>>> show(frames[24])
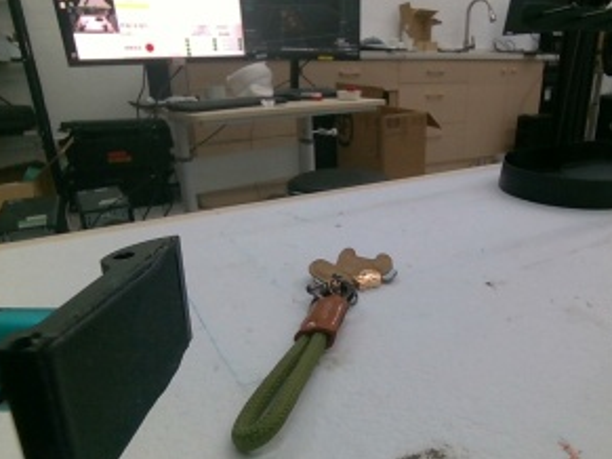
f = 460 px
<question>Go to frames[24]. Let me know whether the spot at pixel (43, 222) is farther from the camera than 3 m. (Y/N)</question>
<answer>N</answer>
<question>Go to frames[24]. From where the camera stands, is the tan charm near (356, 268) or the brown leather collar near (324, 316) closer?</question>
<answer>Comparing how far the tan charm near (356, 268) and the brown leather collar near (324, 316) are from the camera, the nearer is the brown leather collar.</answer>
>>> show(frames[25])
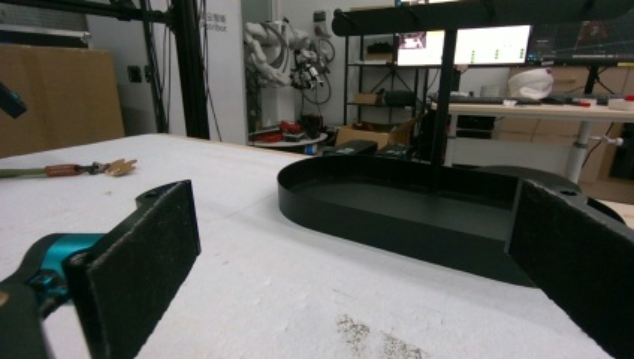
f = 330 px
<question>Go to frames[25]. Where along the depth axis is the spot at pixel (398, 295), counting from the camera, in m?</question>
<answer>The depth at the spot at pixel (398, 295) is 0.21 m.</answer>
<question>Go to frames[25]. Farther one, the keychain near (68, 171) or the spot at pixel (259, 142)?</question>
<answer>Of the pair the keychain near (68, 171) and the spot at pixel (259, 142), the one farther out is the spot at pixel (259, 142).</answer>
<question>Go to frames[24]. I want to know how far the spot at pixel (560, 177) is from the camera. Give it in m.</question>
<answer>The distance from the camera to the spot at pixel (560, 177) is 0.42 m.</answer>
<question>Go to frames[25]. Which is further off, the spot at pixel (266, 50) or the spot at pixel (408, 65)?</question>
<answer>For the spot at pixel (266, 50) versus the spot at pixel (408, 65), the deeper object is the spot at pixel (266, 50).</answer>
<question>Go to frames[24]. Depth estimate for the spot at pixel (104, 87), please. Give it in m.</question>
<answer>The spot at pixel (104, 87) has a depth from the camera of 2.80 m.</answer>
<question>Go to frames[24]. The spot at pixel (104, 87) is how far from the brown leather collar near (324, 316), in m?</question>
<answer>The Euclidean distance from the brown leather collar near (324, 316) to the spot at pixel (104, 87) measures 2.95 m.</answer>
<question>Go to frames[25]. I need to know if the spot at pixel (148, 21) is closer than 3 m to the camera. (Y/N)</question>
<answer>Y</answer>
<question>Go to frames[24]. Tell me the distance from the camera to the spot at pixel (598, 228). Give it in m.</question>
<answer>The depth of the spot at pixel (598, 228) is 0.37 m.</answer>
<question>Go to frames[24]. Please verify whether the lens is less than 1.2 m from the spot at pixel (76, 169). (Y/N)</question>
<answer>N</answer>
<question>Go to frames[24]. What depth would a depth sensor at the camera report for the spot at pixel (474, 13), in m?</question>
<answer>The spot at pixel (474, 13) has a depth from the camera of 3.19 m.</answer>
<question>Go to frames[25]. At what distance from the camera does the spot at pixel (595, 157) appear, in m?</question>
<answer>The spot at pixel (595, 157) has a depth from the camera of 2.10 m.</answer>
